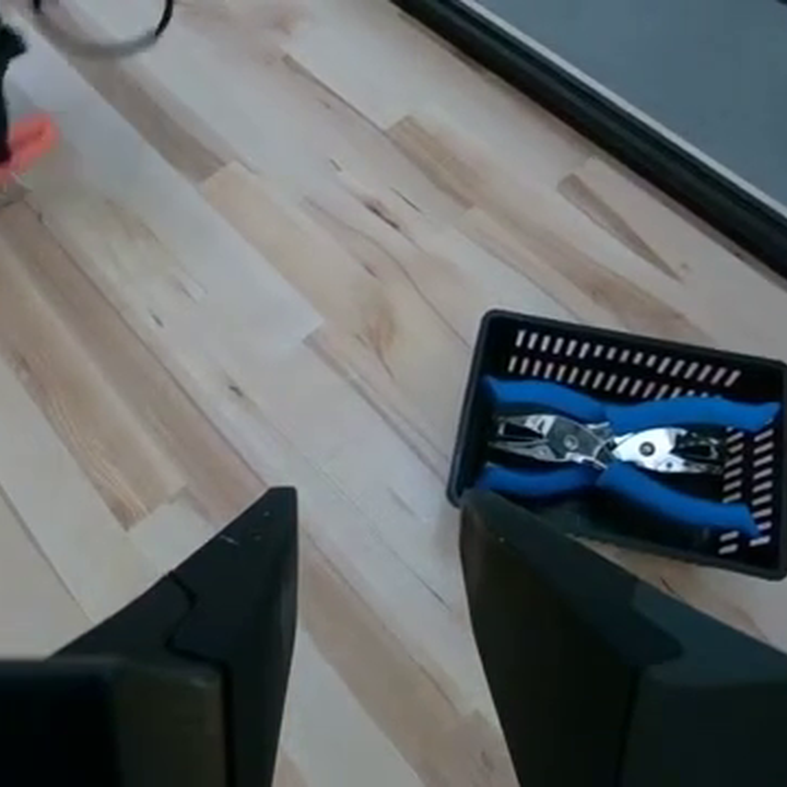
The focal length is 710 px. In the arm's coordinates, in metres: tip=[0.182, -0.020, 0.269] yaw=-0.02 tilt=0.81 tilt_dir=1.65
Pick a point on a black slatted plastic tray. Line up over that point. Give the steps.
Black slatted plastic tray: at (626, 368)
Spot straight below the gripper: (395, 671)
Error right in the image ≈ 0.128 m
Error up in the image ≈ 0.145 m
Image right, in the arm's axes = (cos(yaw), sin(yaw)) = (cos(-0.02), sin(-0.02)) = (1.000, -0.020)
Image up, in the arm's axes = (-sin(yaw), cos(yaw)) = (0.020, 1.000)
Move = error right · image right + error up · image up = 0.128 · (1.000, -0.020) + 0.145 · (0.020, 1.000) = (0.131, 0.142) m
Target = tip + move = (0.182, -0.020) + (0.131, 0.142) = (0.313, 0.122) m
Length of the move = √(0.131² + 0.142²) = 0.193 m
Lined up already (within 0.02 m)? 0.193 ≥ 0.02, so no
